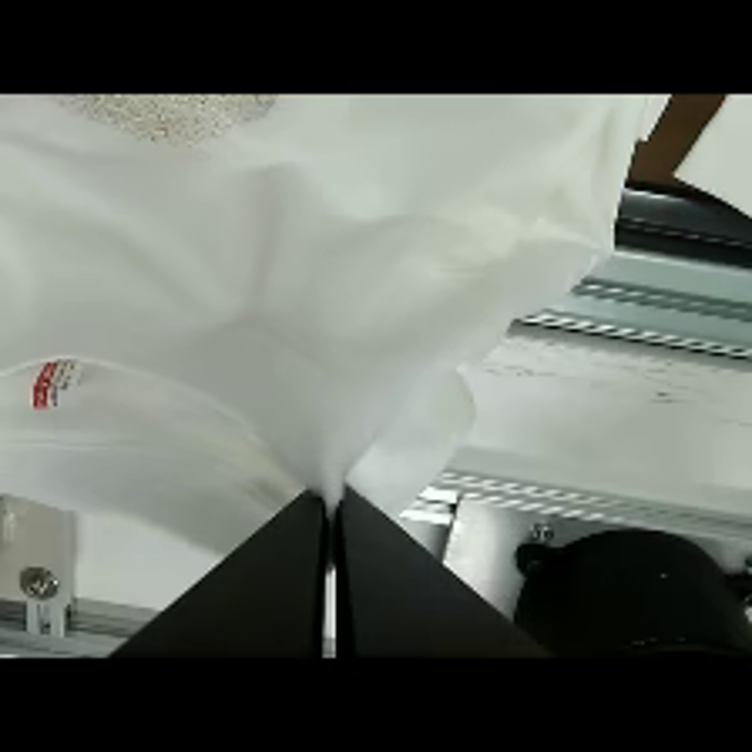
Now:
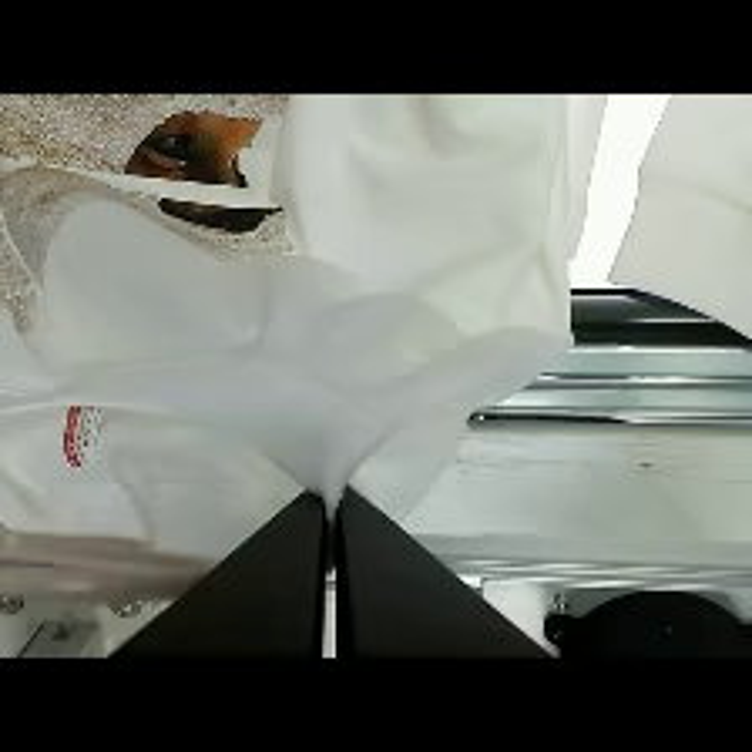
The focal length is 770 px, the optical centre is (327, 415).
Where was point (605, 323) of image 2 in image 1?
[651, 227]
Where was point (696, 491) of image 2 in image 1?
[703, 427]
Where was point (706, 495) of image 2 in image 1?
[713, 432]
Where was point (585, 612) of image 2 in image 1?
[563, 544]
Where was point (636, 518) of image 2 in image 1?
[634, 450]
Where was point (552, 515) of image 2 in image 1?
[546, 437]
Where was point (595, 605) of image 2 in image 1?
[576, 538]
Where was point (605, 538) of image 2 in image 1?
[597, 468]
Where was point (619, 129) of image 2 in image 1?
out of view
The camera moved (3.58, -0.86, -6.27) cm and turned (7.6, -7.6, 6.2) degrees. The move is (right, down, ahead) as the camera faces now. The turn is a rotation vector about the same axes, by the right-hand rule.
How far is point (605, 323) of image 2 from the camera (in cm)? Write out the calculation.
Match in image 1: (651, 227)
Lens distortion: small
With the camera's turn undone = (651, 227) rotated by (-7.6, 7.6, -6.2) degrees = (750, 283)
Parallax in x = 750 - 605 = 145 px
Pixels from centre = 750 - 327 = 423 px
Depth = (focal length · move right - pixels from centre · move ahead) / parallax = (770 · 3.58 - 423 · (-6.27)) / 145 = (2756.6 - (-2652.21)) / 145 = 5408.81 / 145 = 37.3 cm
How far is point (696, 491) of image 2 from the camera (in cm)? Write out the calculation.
Match in image 1: (703, 427)
Lens distortion: small
With the camera's turn undone = (703, 427) rotated by (-7.6, 7.6, -6.2) degrees = (847, 485)
Parallax in x = 847 - 696 = 151 px
Pixels from centre = 847 - 327 = 520 px
Depth = (focal length · move right - pixels from centre · move ahead) / parallax = (770 · 3.58 - 520 · (-6.27)) / 151 = (2756.6 - (-3260.4)) / 151 = 6017 / 151 = 39.8 cm
